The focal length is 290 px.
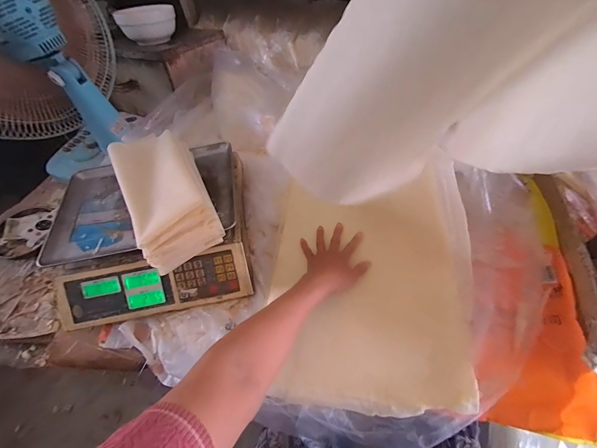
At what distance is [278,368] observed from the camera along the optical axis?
36.2 cm

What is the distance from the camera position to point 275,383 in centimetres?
46.6

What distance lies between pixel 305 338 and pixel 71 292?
0.420 metres

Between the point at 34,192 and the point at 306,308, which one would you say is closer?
the point at 306,308

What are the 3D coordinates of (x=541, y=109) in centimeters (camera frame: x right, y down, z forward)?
(17.3, -8.2, 20.4)

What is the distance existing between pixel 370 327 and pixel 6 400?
47.26 inches

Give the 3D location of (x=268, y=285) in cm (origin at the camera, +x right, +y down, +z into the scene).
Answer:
(-5.6, 11.2, 54.1)

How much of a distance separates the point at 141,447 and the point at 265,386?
0.143m

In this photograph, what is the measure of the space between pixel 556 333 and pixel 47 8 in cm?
103.8

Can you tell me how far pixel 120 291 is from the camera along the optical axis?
523mm

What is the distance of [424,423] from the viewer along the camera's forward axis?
0.427 metres

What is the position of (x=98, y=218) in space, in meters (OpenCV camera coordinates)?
(-0.381, -0.011, 0.566)

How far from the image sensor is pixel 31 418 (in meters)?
0.924

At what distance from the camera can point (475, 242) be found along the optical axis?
554 mm

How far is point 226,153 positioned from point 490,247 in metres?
0.554

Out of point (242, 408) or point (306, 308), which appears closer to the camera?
point (242, 408)

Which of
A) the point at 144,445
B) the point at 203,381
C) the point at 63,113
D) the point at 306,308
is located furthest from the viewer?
the point at 63,113

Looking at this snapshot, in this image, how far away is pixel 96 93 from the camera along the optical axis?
662 mm

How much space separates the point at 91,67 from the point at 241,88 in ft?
1.248

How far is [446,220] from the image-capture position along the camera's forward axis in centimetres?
49.5

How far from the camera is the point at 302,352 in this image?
0.484m

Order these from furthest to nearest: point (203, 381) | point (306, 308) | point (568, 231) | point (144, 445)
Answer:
point (568, 231) → point (306, 308) → point (203, 381) → point (144, 445)

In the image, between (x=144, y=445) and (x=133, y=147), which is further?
(x=133, y=147)
